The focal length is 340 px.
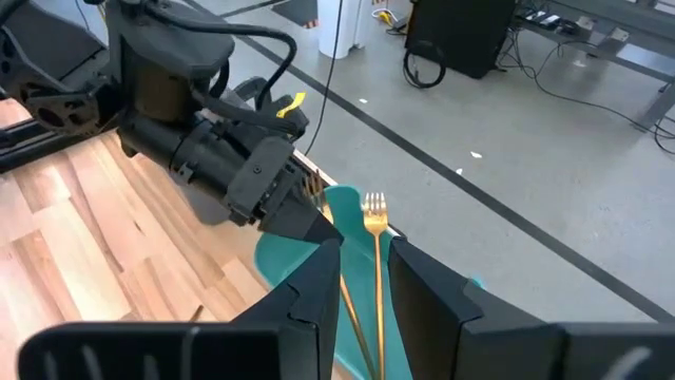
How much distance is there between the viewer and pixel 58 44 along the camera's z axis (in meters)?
0.247

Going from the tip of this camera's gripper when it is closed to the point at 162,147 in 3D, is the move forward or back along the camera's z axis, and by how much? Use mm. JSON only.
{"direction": "forward", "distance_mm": 159}

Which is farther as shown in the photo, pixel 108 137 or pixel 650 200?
pixel 650 200

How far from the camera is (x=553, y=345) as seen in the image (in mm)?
39

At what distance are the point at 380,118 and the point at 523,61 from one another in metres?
1.307

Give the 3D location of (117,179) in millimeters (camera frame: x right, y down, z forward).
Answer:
(-307, -16, 479)

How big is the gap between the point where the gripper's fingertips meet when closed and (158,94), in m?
0.198

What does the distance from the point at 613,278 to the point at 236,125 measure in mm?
1688

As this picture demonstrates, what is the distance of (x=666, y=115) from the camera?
213.8 cm

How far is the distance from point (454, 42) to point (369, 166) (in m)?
1.109

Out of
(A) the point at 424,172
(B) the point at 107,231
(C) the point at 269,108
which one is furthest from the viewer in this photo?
(A) the point at 424,172

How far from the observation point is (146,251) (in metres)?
0.411

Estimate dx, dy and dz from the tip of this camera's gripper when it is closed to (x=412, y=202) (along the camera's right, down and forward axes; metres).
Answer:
(0.348, 0.031, 1.462)

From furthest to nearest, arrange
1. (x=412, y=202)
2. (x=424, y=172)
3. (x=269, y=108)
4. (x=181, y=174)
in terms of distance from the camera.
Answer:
(x=424, y=172) → (x=412, y=202) → (x=269, y=108) → (x=181, y=174)

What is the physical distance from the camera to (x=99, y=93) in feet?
0.783

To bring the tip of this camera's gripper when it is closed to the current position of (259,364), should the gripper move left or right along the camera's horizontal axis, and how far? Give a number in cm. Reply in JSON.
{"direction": "left", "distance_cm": 1.8}

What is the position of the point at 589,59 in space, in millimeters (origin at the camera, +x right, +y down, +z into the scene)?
(1889, -978, 2510)

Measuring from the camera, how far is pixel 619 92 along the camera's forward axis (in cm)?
227.6

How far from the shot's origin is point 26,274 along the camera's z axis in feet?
1.256

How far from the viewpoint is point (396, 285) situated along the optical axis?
96mm

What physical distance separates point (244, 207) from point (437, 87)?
7.242 feet

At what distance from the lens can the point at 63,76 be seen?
9.67 inches

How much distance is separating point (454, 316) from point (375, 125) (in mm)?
1906

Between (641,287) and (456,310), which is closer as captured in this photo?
(456,310)

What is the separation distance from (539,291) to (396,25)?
7.165 feet

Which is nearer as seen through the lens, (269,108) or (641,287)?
(269,108)

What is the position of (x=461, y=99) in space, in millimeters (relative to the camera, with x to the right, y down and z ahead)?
(786, -569, 2112)
